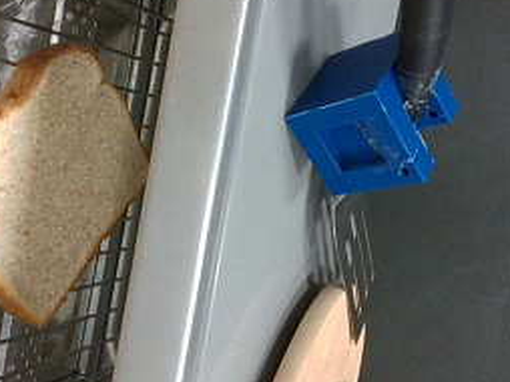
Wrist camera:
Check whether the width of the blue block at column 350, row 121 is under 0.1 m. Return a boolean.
True
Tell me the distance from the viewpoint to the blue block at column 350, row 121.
21.9 cm
